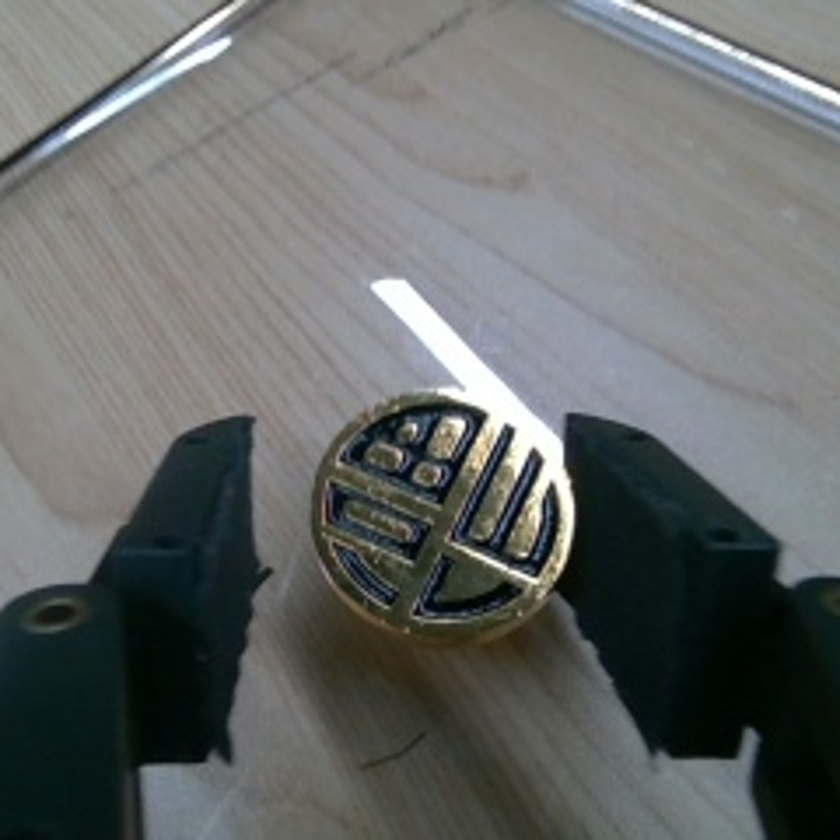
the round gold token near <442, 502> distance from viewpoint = 9.4 cm.
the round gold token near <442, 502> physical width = 3.1 cm.
